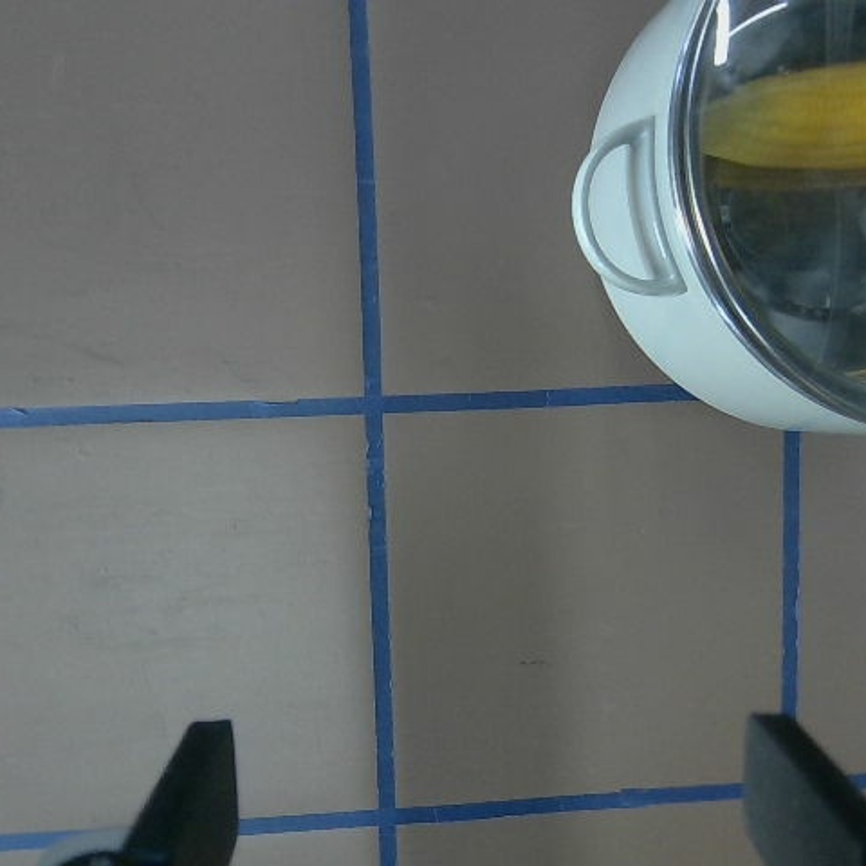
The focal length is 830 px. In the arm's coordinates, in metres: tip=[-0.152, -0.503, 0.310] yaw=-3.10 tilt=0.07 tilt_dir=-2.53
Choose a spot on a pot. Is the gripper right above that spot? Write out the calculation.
Pot: at (684, 345)
Spot straight below the gripper: (407, 502)
Gap right in the image ≈ 0.122 m
Gap up in the image ≈ 0.082 m
Image right, in the arm's axes = (cos(yaw), sin(yaw)) = (cos(-3.10), sin(-3.10)) = (-0.999, -0.042)
Image up, in the arm's axes = (-sin(yaw), cos(yaw)) = (0.042, -0.999)
Move = gap right × image right + gap up × image up = 0.122 × (-0.999, -0.042) + 0.082 × (0.042, -0.999) = (-0.118, -0.087) m
Goal = tip + move = (-0.152, -0.503) + (-0.118, -0.087) = (-0.270, -0.590) m
Distance to move = √((-0.118)² + (-0.087)²) = 0.147 m
Lined up (within 0.02 m)? 0.147 ≥ 0.02, so no
